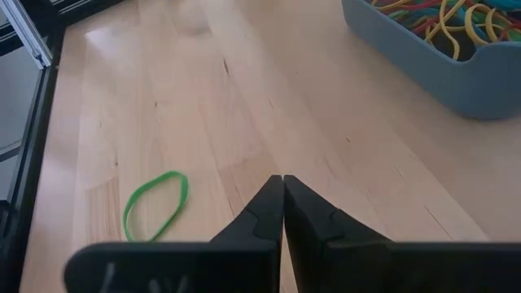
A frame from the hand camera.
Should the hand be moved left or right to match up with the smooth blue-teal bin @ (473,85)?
right
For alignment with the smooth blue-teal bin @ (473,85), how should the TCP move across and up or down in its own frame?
12.1cm to the right, 3.5cm up
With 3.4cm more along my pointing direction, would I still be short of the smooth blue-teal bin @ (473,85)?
yes
